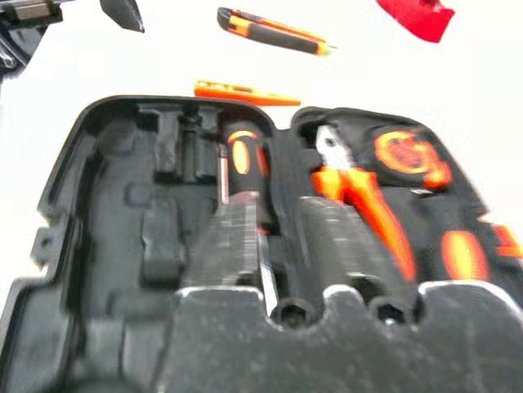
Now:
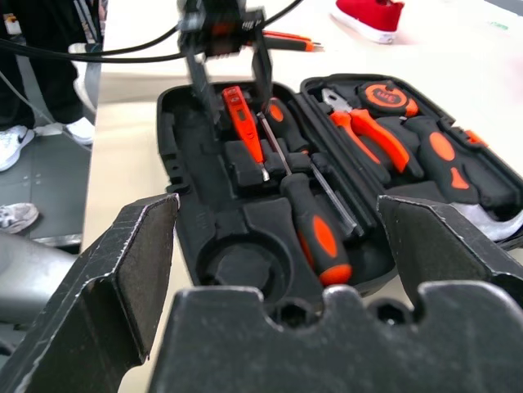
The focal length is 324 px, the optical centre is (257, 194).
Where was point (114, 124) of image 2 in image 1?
[29, 130]
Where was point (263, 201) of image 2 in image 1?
hidden
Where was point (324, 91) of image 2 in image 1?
[322, 130]
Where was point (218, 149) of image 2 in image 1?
[149, 199]
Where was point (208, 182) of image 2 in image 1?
[109, 258]
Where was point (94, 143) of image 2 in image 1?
out of view
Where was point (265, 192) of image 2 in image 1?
hidden
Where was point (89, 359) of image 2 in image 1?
on the gripper
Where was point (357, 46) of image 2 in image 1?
[391, 58]
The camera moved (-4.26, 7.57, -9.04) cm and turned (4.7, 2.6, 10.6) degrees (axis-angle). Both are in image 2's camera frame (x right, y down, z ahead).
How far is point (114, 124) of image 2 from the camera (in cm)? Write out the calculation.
Same point in image 1: (29, 130)
Lens distortion: small
Without the rotation = (29, 130) rotated by (-4.7, -2.6, -10.6) degrees = (2, 201)
Disparity in x = 2 - 114 = -112 px
Pixels from centre = 2 - 257 = -255 px
Depth = (focal length · move right - pixels from centre · move ahead) / disparity = (324 · (-4.26) - (-255) · (-9.04)) / (-112) = (-1380.24 - 2305.2) / (-112) = -3685.44 / (-112) = 32.9 cm
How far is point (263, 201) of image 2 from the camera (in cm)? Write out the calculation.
Same point in image 1: hidden, so can't triangulate
Depth by eye ≈ 23.6 cm
